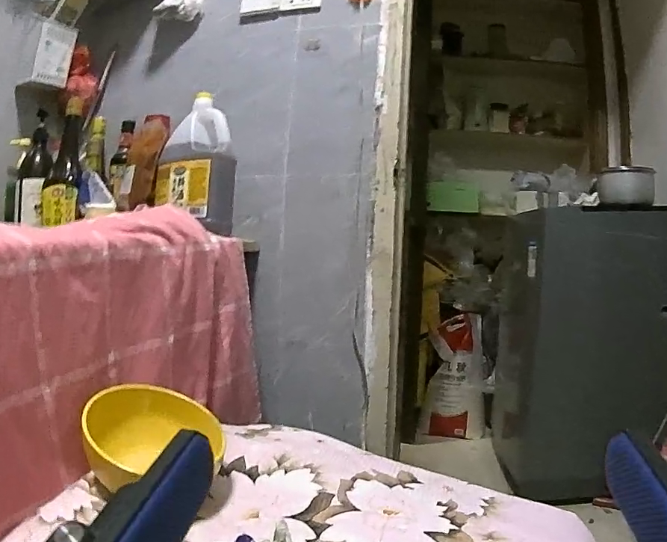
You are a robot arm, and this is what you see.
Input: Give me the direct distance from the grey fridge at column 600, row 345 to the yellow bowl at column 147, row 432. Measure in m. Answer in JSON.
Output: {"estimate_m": 1.064}
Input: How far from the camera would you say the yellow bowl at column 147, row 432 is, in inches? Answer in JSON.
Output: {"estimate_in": 16.9}
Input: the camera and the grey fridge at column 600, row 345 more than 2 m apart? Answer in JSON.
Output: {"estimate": false}
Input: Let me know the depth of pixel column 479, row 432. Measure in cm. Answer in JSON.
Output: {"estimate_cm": 160.9}
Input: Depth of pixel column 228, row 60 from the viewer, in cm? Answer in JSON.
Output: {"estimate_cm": 84.2}
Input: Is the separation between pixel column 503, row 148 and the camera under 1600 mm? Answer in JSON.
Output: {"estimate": false}
